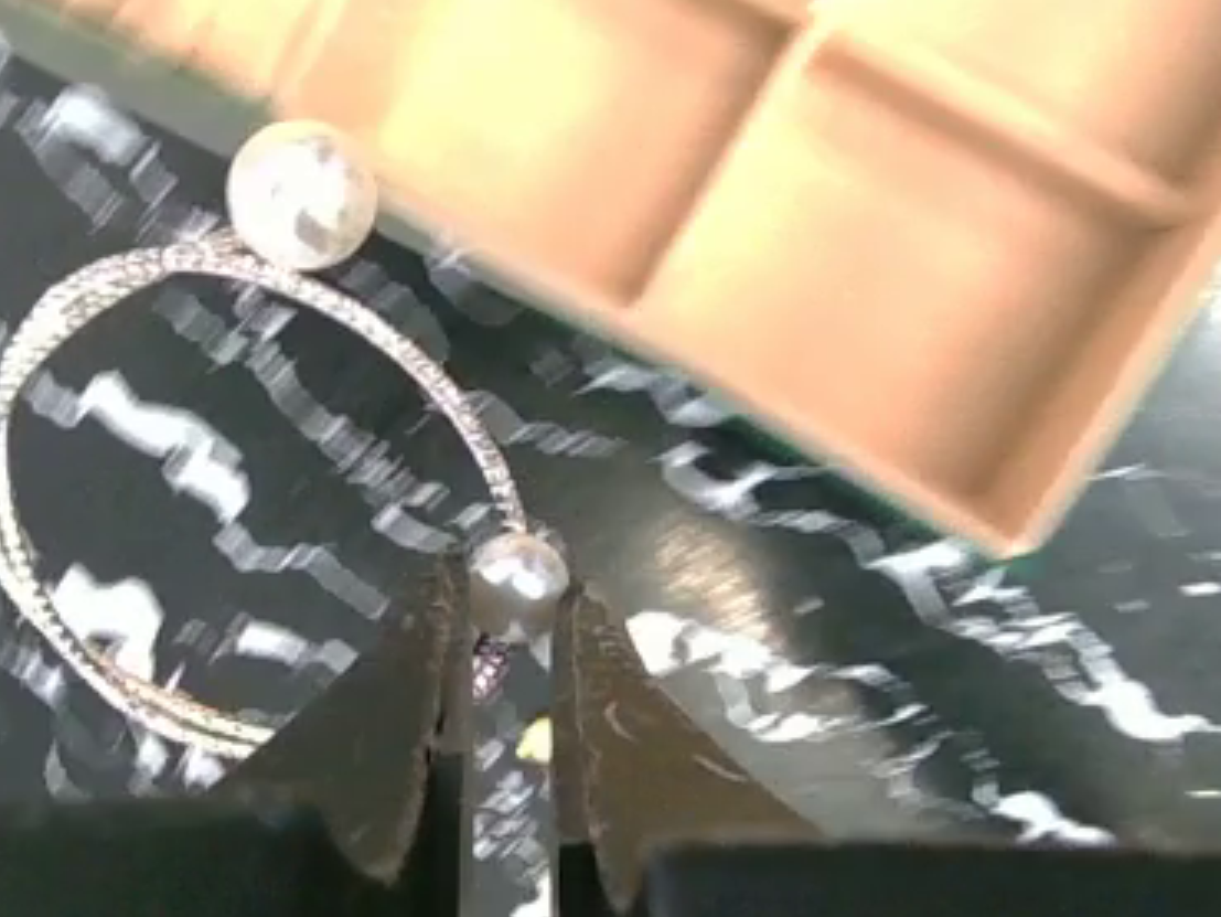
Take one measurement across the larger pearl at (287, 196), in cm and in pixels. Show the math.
True size ≈ 1.6 cm
Edge pixels: (226, 196), (375, 196)
Apparent size = 375 - 226 = 149 px
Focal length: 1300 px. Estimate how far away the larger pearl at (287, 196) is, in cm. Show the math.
Distance from the camera = focal length * true size / apparent size = 1300 * 1.6 / 149 = 14.0 cm
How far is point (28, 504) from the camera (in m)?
0.342
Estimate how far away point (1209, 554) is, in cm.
28.2
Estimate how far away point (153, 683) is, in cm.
33.9
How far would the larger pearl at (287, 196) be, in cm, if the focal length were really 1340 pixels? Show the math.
Distance from the camera = focal length * true size / apparent size = 1340 * 1.6 / 149 = 14.4 cm
